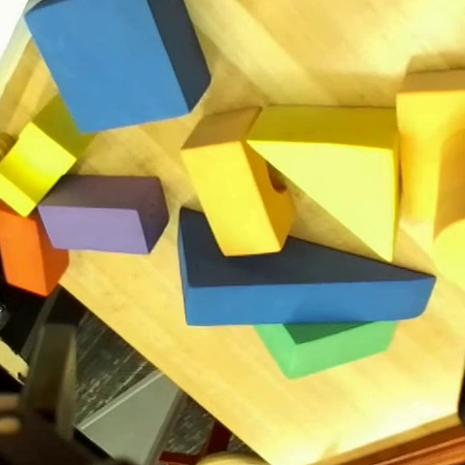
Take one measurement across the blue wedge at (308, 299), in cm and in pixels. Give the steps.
Physical span ≈ 14.0 cm
Opposite edges: (180, 264), (392, 322)
Span in pixels = sqrt((392 - 180)^2 + (322 - 264)^2) = 220 px
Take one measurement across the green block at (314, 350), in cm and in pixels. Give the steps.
Physical span ≈ 8.1 cm
Opposite edges: (269, 352), (386, 349)
Span in pixels = sqrt((386 - 269)^2 + (352 - 349)^2) = 117 px
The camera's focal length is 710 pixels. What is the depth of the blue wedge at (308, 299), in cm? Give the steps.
Depth = focal length * physical span / span in pixels = 710 * 14.0 / 220 = 45.2 cm
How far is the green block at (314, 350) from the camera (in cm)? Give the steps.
Depth = focal length * physical span / span in pixels = 710 * 8.1 / 117 = 49.2 cm
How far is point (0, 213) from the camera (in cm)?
49.6
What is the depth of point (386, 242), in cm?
37.9
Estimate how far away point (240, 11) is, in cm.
36.6
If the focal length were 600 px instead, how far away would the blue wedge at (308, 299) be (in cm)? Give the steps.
Depth = focal length * physical span / span in pixels = 600 * 14.0 / 220 = 38.2 cm
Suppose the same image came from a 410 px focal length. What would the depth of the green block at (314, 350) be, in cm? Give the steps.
Depth = focal length * physical span / span in pixels = 410 * 8.1 / 117 = 28.4 cm
